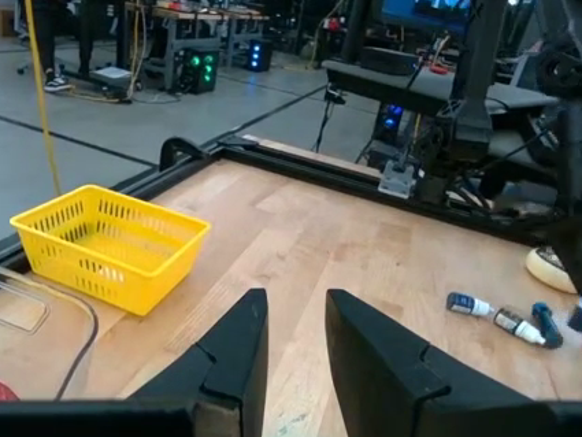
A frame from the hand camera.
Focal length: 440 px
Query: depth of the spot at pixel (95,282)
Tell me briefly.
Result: It's 37.6 cm away.
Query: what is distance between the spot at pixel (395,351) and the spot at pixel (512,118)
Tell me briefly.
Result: That's roughly 76.7 cm.
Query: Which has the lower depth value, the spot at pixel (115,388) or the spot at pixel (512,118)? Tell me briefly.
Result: The spot at pixel (115,388).
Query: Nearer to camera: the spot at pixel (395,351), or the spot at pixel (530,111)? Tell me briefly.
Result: Closer: the spot at pixel (395,351)
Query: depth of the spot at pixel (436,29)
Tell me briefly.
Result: I'd say 108.8 cm.
